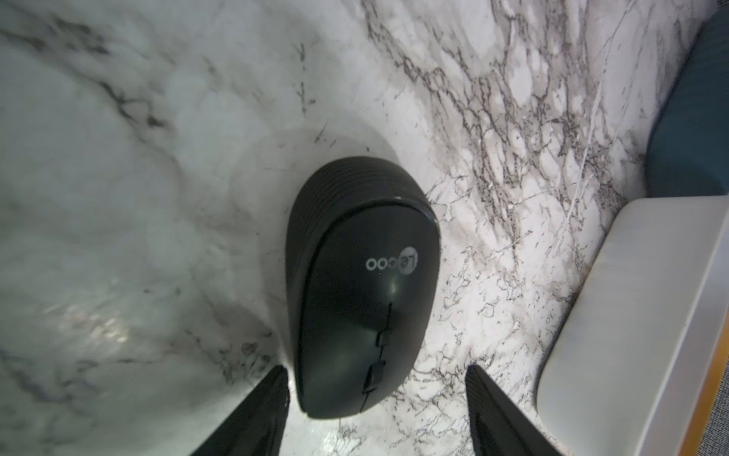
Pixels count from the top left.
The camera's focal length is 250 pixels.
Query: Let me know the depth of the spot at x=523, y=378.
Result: 19.5 cm.
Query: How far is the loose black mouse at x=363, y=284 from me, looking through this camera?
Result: 8.0 cm.
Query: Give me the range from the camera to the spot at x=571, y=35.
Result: 16.0 cm.
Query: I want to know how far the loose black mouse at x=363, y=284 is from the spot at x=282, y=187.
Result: 4.2 cm.
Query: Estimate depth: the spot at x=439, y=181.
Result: 12.4 cm.
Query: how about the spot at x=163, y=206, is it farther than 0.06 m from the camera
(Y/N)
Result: Y.
